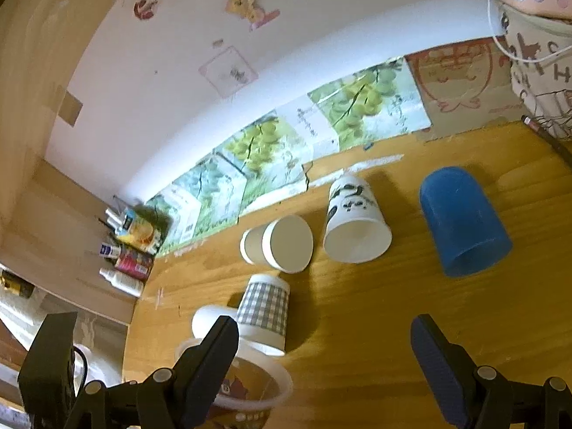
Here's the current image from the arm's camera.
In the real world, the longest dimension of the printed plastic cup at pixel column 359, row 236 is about 3.8 inches.
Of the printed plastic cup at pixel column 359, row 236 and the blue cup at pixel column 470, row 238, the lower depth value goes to the blue cup.
